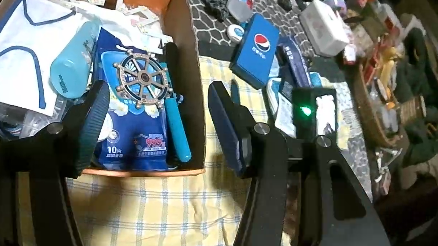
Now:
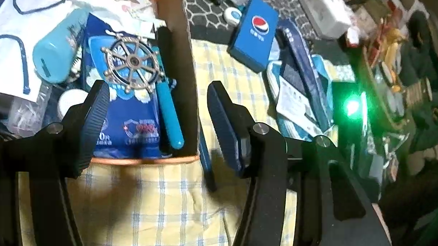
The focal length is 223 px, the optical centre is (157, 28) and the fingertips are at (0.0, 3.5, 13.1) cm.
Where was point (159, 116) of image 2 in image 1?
[167, 130]
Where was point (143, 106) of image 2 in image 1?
[152, 120]
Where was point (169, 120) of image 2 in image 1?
[176, 134]
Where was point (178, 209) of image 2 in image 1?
[180, 219]
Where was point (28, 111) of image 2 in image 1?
[41, 124]
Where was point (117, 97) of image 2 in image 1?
[128, 112]
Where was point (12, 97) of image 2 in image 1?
[26, 110]
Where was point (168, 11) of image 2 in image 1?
[175, 27]
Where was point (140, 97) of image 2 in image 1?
[150, 112]
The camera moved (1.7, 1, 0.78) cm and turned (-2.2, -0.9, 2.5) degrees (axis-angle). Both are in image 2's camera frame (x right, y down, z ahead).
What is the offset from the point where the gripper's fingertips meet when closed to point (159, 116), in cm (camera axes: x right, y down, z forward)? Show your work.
Same point in image 1: (167, 130)
Lens distortion: small
Without the rotation = (167, 130) rotated by (2.2, 0.9, -2.5) degrees = (175, 119)
Shift in x = 175 - 159 = 16 px
Pixels from centre = 175 - 157 = 18 px
Depth = (focal length * move right - pixels from centre * move ahead) / shift = (223 * 1.7 - 18 * 0.78) / 16 = (379.1 - 14.04) / 16 = 365.06 / 16 = 22.8 cm
Right of the camera ~ 0.2 cm
Down from the camera ~ 9.5 cm
Offset = (right, down, depth) - fingertips = (0.2, 9.5, 22.8) - (0.0, 3.5, 13.1) = (0.2, 6.0, 9.7) cm
If I closed now, would that point be between the fingertips? no
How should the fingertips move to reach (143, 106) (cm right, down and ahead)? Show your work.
Same point in image 1: (152, 120)
Lens distortion: too large to triangulate
Depth ~ 21.7 cm
Right of the camera ~ -1.4 cm
Down from the camera ~ 7.9 cm
Offset = (right, down, depth) - fingertips = (-1.4, 7.9, 21.7) - (0.0, 3.5, 13.1) = (-1.4, 4.4, 8.6) cm
If I closed now, would that point be between the fingertips? no
